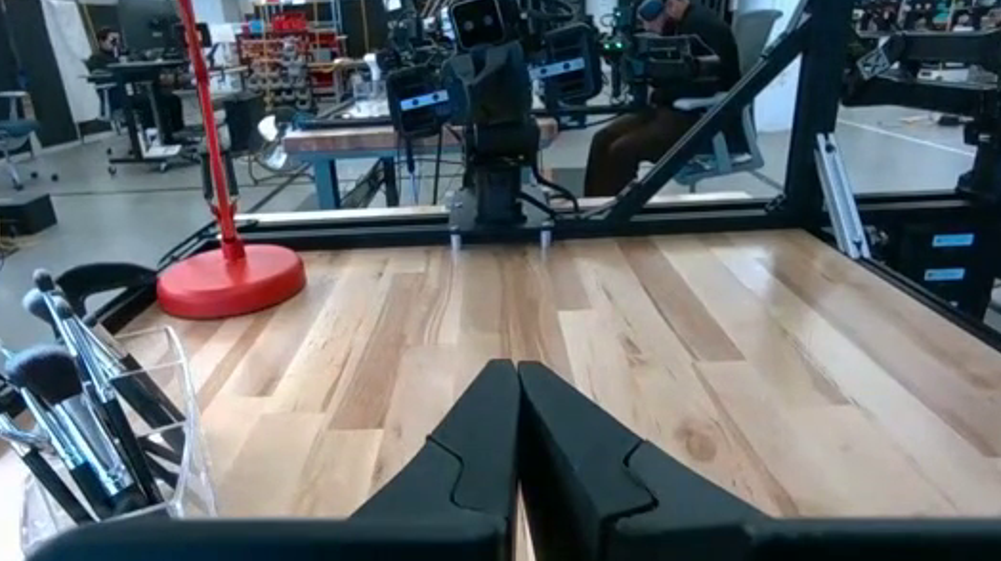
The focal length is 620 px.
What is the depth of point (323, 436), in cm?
40.5
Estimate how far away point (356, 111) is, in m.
2.042
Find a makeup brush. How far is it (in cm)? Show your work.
Position in the image: (39, 369)
Endpoints: (28, 349), (133, 508)
Span in the image = √((133 - 28)² + (508 - 349)²) = 191 px
Physical span ≈ 8.1 cm
Depth = focal length · physical span / span in the image = 620 · 8.1 / 191 = 26.3 cm
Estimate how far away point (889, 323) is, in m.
0.504
